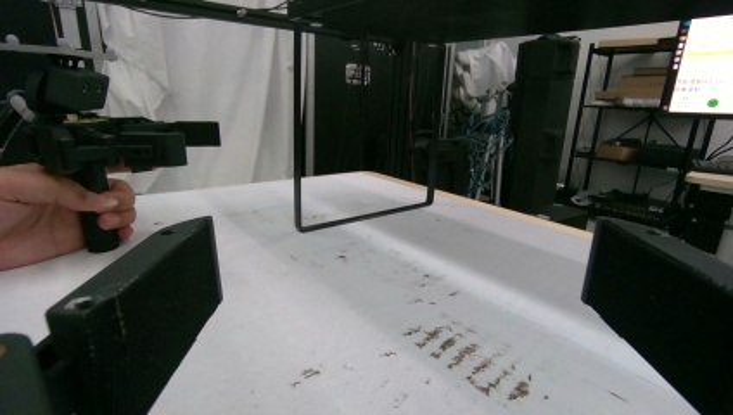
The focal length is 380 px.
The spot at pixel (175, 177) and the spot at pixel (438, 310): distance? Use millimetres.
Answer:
Around 1668 millimetres.
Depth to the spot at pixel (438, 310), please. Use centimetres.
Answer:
About 25.3 centimetres from the camera.
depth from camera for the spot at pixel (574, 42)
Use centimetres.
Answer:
It's roughly 219.9 centimetres from the lens.
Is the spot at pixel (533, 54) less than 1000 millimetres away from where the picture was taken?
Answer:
no
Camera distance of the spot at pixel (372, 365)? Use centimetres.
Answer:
I'd say 19.8 centimetres.
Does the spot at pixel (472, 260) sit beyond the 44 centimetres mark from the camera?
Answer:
no
